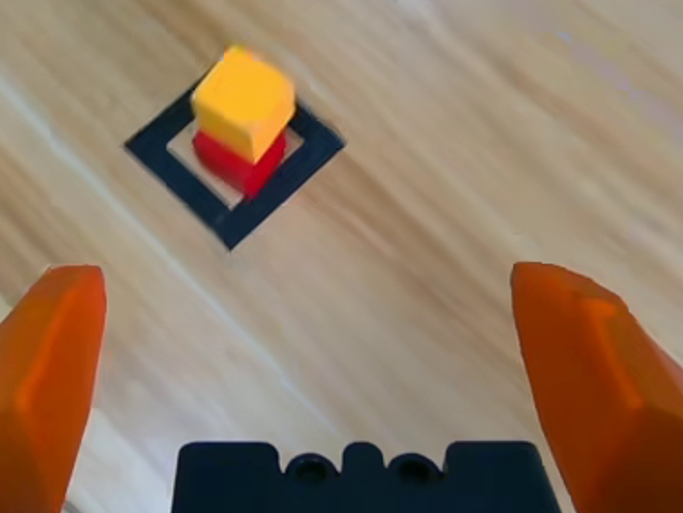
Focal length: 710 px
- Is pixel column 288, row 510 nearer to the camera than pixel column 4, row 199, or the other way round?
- Pixel column 288, row 510
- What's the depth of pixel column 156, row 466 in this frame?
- 39.7 cm
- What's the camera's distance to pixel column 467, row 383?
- 41.7 cm
